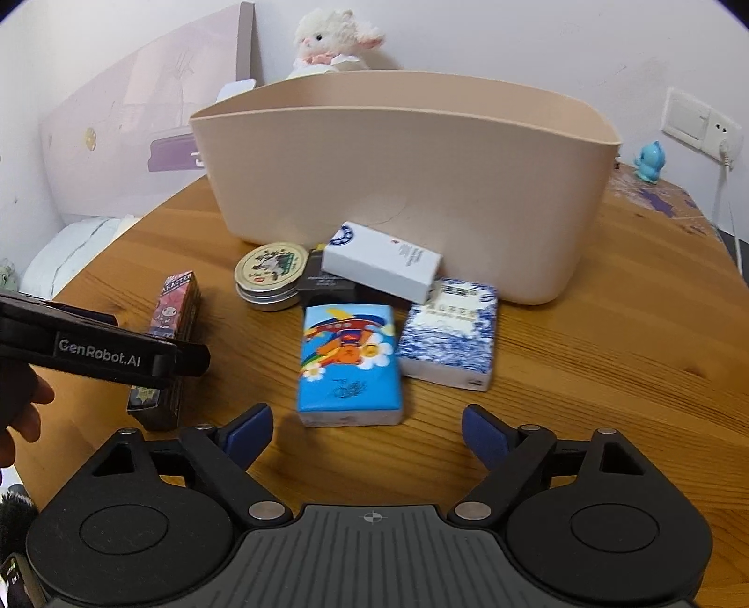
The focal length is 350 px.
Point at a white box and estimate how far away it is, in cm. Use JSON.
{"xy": [381, 262], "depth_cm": 18.3}
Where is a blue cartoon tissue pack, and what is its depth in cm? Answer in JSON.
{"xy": [348, 365], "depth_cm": 16.5}
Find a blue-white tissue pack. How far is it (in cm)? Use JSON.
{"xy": [449, 334], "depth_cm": 17.4}
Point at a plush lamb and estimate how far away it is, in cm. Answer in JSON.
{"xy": [327, 39], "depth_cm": 40.8}
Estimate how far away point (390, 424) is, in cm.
16.2
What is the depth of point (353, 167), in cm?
17.1
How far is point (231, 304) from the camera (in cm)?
23.2
